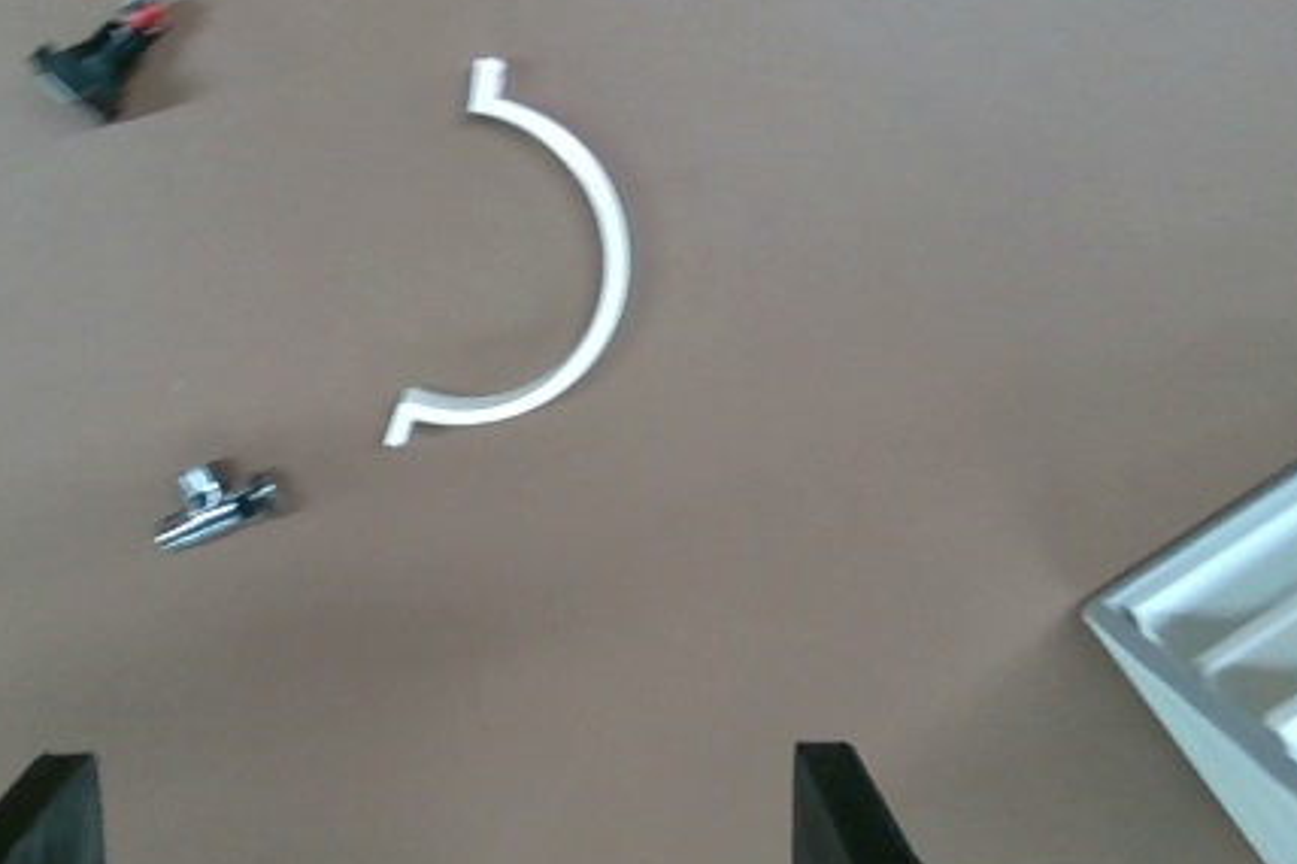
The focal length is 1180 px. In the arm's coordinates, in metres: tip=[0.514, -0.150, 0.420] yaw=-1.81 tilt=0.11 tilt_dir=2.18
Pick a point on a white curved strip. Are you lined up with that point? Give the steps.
White curved strip: pixel (419, 407)
Going straight down, the gripper lands at: (567, 312)
Offset right in the image ≈ -0.074 m
Offset up in the image ≈ -0.047 m
Image right, in the arm's axes = (cos(yaw), sin(yaw)) = (cos(-1.81), sin(-1.81)) = (-0.237, -0.972)
Image up, in the arm's axes = (-sin(yaw), cos(yaw)) = (0.972, -0.237)
Move = offset right * image right + offset up * image up = -0.074 * (-0.237, -0.972) + (-0.047) * (0.972, -0.237) = (-0.028, 0.083) m
Goal = tip + move = (0.514, -0.150) + (-0.028, 0.083) = (0.486, -0.067) m
Distance to move = sqrt((-0.028)^2 + 0.083^2) = 0.088 m
Lined up (within 0.02 m)? 0.088 >= 0.02, so no
